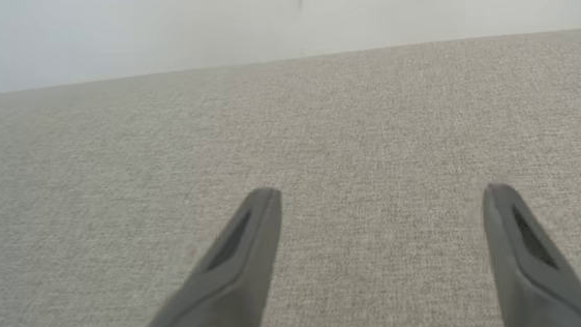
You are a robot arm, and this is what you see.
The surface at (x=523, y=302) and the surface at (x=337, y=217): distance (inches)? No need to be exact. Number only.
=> 5
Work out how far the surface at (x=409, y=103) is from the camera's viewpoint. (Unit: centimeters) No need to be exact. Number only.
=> 26
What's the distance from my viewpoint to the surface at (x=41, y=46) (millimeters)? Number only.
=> 614
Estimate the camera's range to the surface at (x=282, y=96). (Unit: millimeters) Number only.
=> 308
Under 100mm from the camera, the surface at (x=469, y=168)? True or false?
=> false
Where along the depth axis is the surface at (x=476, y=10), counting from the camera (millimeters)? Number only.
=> 486
